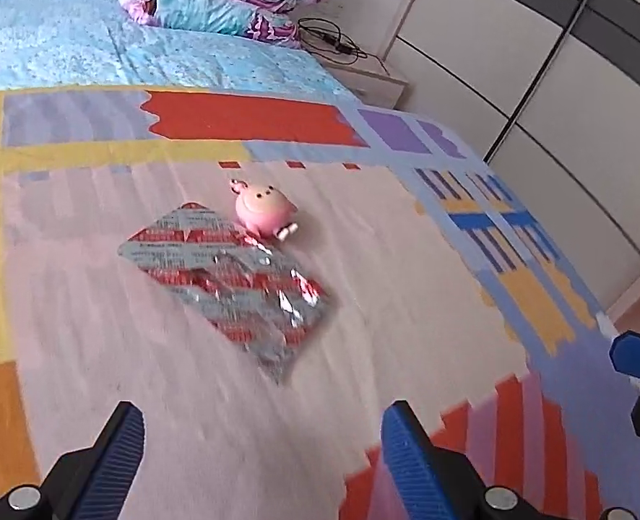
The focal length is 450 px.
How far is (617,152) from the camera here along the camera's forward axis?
1.39 meters

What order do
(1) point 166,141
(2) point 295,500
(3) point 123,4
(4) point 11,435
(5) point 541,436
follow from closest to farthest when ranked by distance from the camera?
(4) point 11,435
(2) point 295,500
(5) point 541,436
(1) point 166,141
(3) point 123,4

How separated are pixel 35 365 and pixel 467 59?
213.1 centimetres

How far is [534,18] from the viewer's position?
154.4 cm

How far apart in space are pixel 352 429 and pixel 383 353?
0.162 feet

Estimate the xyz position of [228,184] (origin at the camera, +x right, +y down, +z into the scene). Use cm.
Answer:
(-5.4, -4.5, 25.8)

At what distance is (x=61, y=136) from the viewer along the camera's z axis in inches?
8.96

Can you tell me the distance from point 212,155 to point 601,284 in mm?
1709

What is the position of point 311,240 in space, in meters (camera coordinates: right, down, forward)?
(-0.005, -0.011, 0.255)

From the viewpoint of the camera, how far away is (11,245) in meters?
0.17

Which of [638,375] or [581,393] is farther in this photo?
[581,393]

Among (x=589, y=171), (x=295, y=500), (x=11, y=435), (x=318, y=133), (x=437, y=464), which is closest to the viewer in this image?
(x=437, y=464)

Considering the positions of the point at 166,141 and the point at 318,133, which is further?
the point at 318,133

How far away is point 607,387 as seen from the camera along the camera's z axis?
30.0 centimetres

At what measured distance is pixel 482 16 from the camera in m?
1.74

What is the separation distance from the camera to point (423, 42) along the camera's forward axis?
201.8cm

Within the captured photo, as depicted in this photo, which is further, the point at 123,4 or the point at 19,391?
the point at 123,4

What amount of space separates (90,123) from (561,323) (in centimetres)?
38.0

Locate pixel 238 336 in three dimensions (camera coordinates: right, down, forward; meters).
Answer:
(-0.035, 0.032, 0.185)

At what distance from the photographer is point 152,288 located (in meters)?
0.19

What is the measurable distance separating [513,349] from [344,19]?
2.09m

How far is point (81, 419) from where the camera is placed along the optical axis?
13.3 cm

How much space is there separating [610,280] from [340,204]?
64.05 inches
